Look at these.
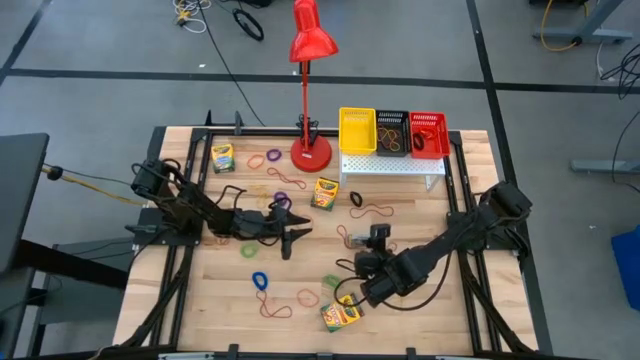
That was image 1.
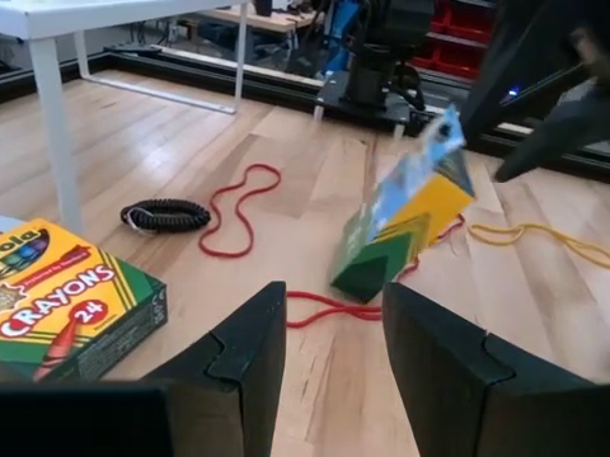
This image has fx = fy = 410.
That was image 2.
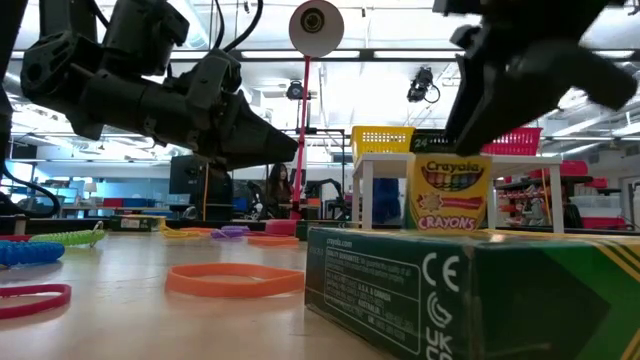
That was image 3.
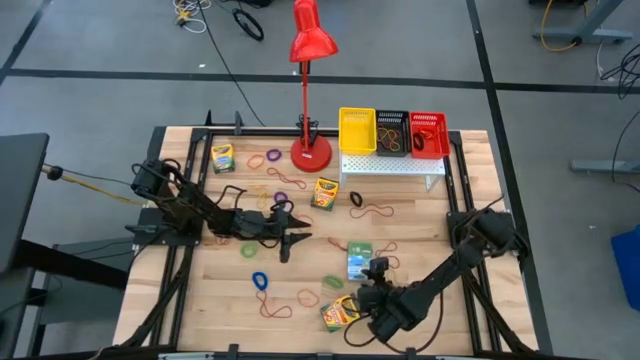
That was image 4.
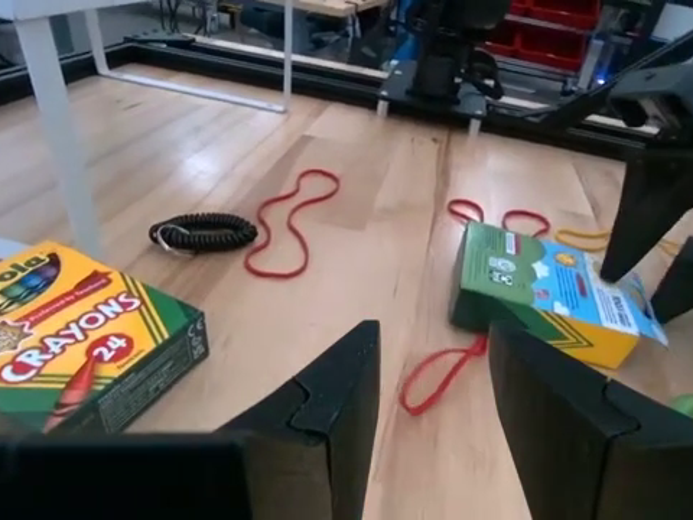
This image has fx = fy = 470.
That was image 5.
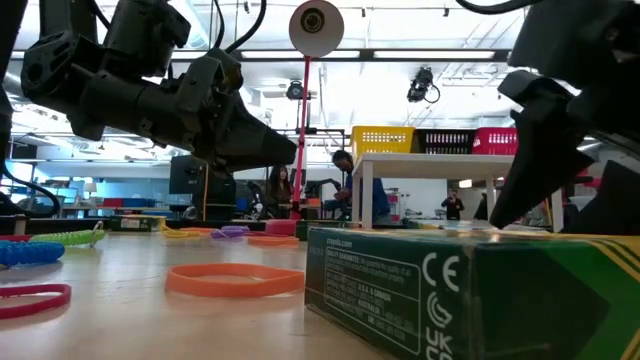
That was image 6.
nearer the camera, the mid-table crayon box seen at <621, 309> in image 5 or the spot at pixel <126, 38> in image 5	mid-table crayon box seen at <621, 309> in image 5
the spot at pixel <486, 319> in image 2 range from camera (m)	0.269
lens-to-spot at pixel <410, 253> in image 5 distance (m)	0.312
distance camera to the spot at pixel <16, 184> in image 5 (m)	0.336
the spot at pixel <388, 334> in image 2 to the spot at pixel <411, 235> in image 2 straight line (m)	0.134
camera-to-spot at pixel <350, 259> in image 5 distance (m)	0.299
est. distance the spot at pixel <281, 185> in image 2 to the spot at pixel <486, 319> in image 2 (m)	0.201
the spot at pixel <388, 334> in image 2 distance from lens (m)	0.100
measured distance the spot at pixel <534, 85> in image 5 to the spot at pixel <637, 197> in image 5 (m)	3.519
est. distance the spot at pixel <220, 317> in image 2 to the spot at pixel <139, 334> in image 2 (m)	0.045
